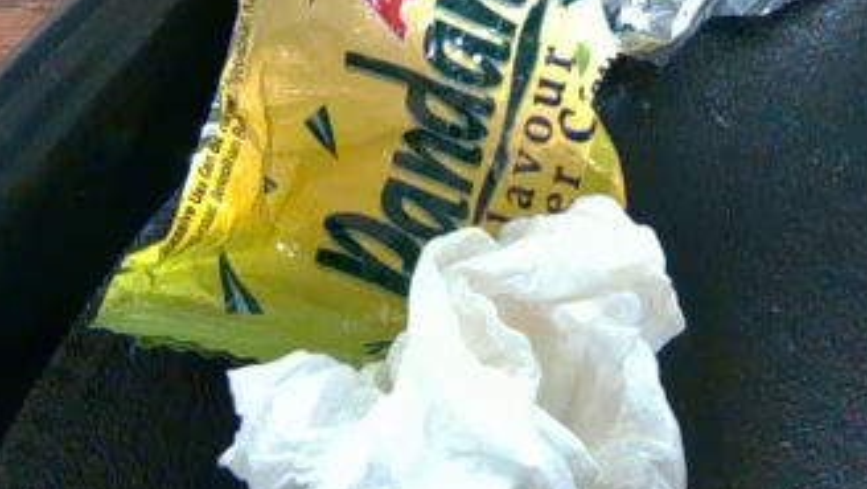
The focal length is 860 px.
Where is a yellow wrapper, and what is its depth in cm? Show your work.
Position in the image: (400, 130)
Endpoints: (227, 64), (620, 197)
Size in pixels = √((620 − 227)² + (197 − 64)²) = 415 px
Physical size ≈ 4.3 cm
Depth = focal length × physical size / size in pixels = 860 × 4.3 / 415 = 8.9 cm
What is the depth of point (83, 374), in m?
0.102
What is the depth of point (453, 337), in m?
0.074
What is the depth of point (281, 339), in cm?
8.9
